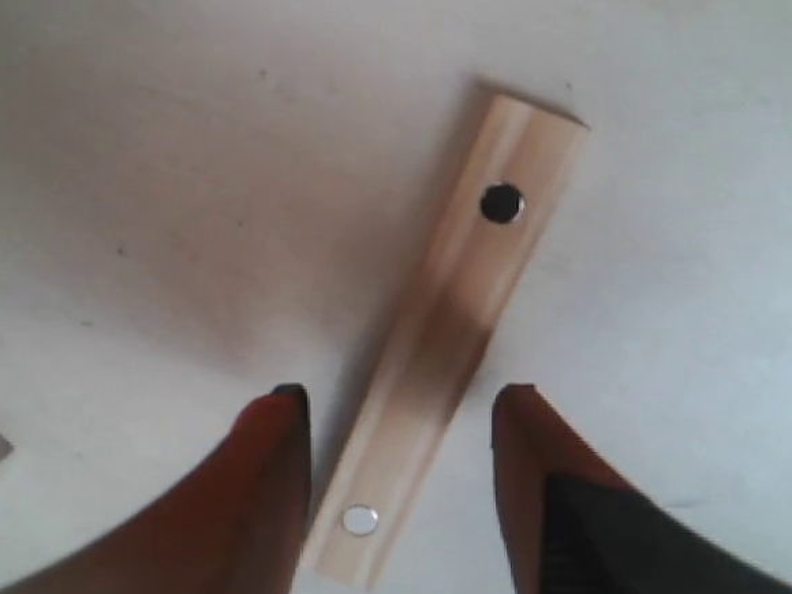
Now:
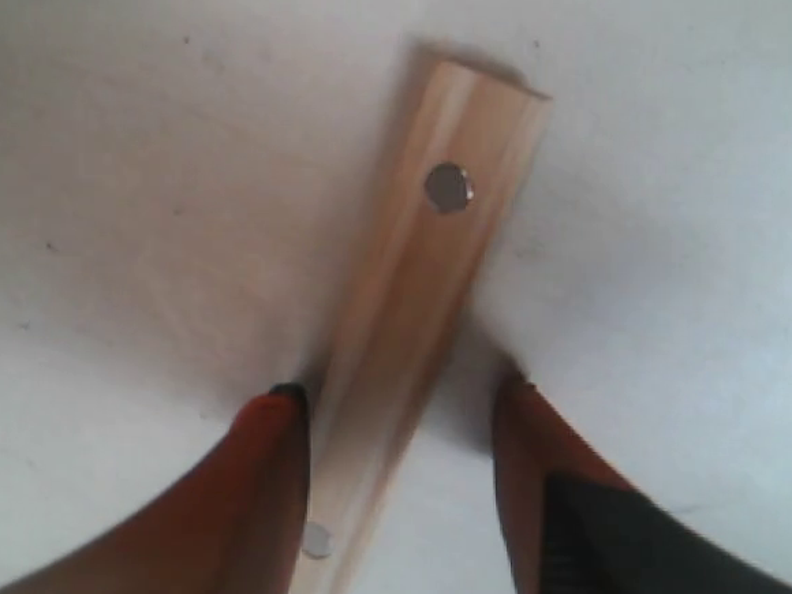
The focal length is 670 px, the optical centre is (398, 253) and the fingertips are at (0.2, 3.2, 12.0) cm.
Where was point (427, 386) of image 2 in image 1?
[468, 378]
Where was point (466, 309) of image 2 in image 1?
[505, 311]
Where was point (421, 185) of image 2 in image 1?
[477, 200]
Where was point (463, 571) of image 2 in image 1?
[491, 553]
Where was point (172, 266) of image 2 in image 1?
[231, 271]
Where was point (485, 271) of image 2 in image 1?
[524, 279]
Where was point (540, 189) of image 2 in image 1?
[569, 210]
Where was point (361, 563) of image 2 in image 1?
[398, 542]
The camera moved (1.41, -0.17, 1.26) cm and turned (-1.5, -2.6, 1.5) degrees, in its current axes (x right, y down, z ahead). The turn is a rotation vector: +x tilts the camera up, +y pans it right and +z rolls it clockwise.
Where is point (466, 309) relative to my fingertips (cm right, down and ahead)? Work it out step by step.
Same point in image 1: (505, 311)
Lens distortion: small
Corrected for the turn = (505, 311) rotated by (1.5, 2.6, -1.5) degrees = (537, 291)
Disparity in x = 537 - 466 = 71 px
Pixels from centre = 537 - 398 = 139 px
Depth = (focal length × move right - pixels from centre × move ahead) / disparity = (670 × 1.41 - 139 × 1.26) / 71 = (944.7 - 175.14) / 71 = 769.56 / 71 = 10.8 cm
Right of the camera = (x - centre x) × depth / focal length = (466 - 398) × 10.8 / 670 = 1.1 cm
Down from the camera = (y - centre y) × depth / focal length = (309 - 253) × 10.8 / 670 = 0.9 cm
From the fingertips = (right, down, depth) - fingertips = (1.1, 0.9, 10.8) - (0.2, 3.2, 12.0) = (0.9, -2.3, -1.2) cm
Between the fingers? no
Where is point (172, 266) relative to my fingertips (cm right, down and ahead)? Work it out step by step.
Same point in image 1: (231, 271)
Lens distortion: small
Corrected for the turn = (231, 271) rotated by (1.5, 2.6, -1.5) degrees = (263, 257)
Disparity in x = 263 - 172 = 91 px
Pixels from centre = 263 - 398 = -135 px
Depth = (focal length × move right - pixels from centre × move ahead) / disparity = (670 × 1.41 - (-135) × 1.26) / 91 = (944.7 - (-170.1)) / 91 = 1114.8 / 91 = 12.3 cm
Right of the camera = (x - centre x) × depth / focal length = (172 - 398) × 12.3 / 670 = -4.1 cm
Down from the camera = (y - centre y) × depth / focal length = (266 - 253) × 12.3 / 670 = 0.2 cm
From the fingertips = (right, down, depth) - fingertips = (-4.1, 0.2, 12.3) - (0.2, 3.2, 12.0) = (-4.3, -3.0, 0.3) cm
Between the fingers? no
